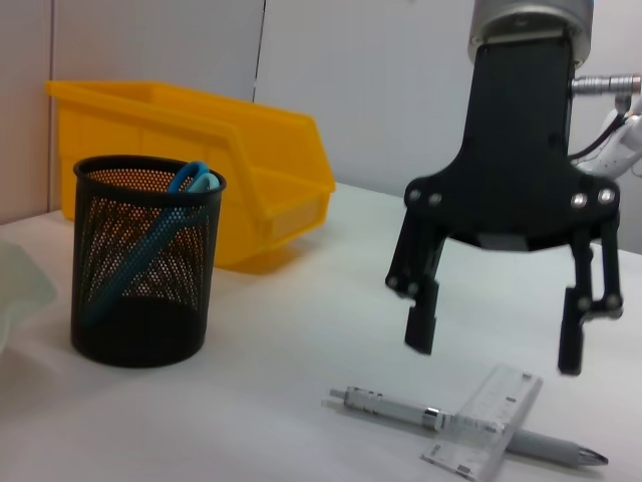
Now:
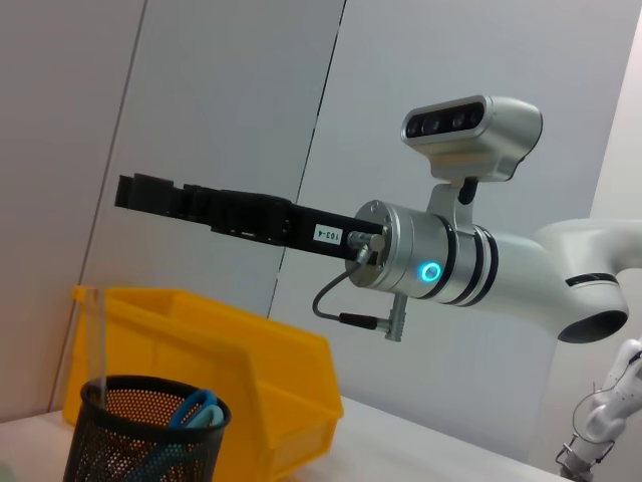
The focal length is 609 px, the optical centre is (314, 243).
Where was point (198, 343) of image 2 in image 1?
[183, 127]
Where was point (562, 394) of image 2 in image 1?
hidden
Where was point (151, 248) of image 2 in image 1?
[118, 38]
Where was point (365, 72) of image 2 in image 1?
out of view
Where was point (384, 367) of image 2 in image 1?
[372, 149]
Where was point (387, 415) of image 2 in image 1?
[377, 194]
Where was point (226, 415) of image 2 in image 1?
[221, 181]
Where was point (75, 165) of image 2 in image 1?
out of view
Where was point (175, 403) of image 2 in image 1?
[169, 179]
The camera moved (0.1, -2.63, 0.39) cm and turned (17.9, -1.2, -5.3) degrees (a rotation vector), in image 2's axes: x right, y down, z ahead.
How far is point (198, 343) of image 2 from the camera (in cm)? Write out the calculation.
In image 1: (183, 127)
Lens distortion: small
Corrected for the turn = (183, 127) rotated by (-17.9, 1.2, 5.3) degrees = (200, 308)
Shift in y = 308 − 343 = -35 px
Pixels from centre = 308 − 243 = 65 px
Depth = (focal length × move down − pixels from centre × move ahead) / shift = (609 × (-2.63) − 65 × 0.39) / (-35) = (-1601.67 − 25.35) / (-35) = -1627.02 / (-35) = 46.5 cm
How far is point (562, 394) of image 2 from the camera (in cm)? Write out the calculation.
In image 1: hidden, so can't triangulate
Depth by eye ≈ 224.6 cm
